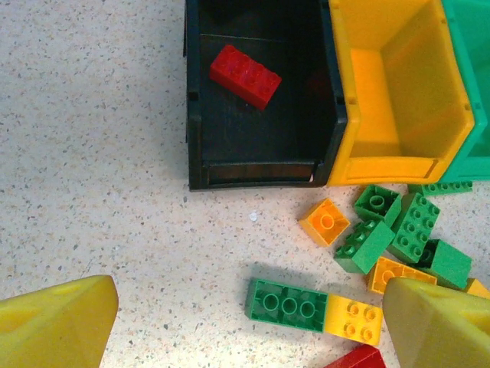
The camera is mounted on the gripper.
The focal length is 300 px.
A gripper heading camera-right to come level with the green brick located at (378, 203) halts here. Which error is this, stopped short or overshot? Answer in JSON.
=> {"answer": "stopped short"}
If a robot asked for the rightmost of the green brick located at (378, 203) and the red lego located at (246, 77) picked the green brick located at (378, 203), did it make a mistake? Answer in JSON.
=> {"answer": "no"}
